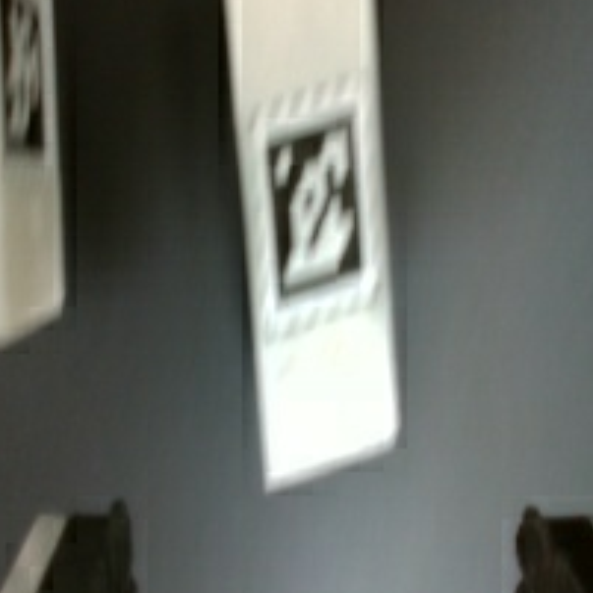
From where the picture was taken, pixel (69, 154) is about 12 cm away.
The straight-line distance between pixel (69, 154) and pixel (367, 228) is 8 cm.
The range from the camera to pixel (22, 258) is 11 cm.
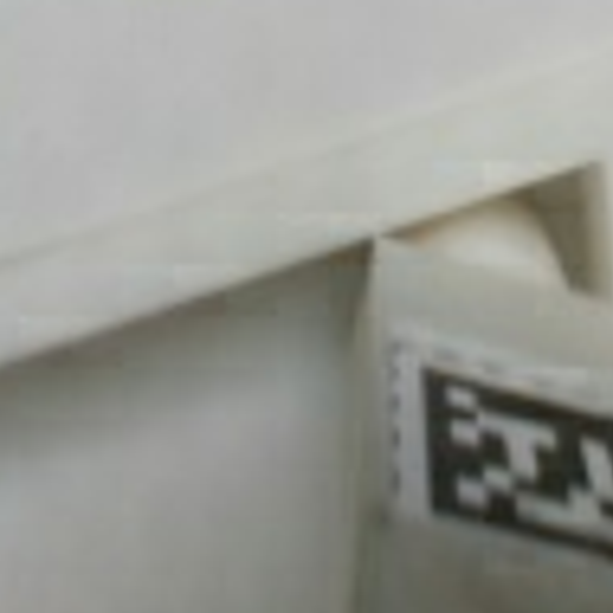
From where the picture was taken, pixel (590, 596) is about 7 cm away.
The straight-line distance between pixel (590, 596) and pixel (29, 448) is 10 cm.
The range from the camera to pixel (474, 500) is 8 cm.
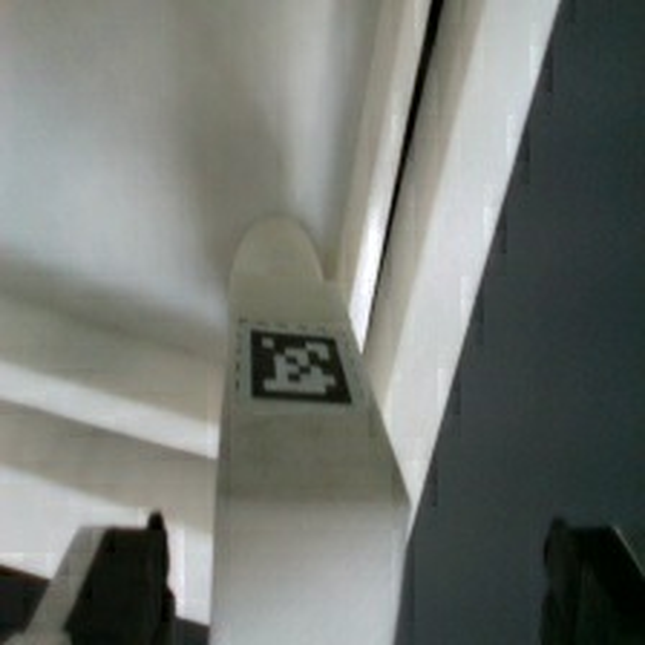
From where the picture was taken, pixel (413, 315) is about 14 cm away.
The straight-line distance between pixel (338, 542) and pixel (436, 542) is 14 cm.
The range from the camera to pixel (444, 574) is 20 cm.
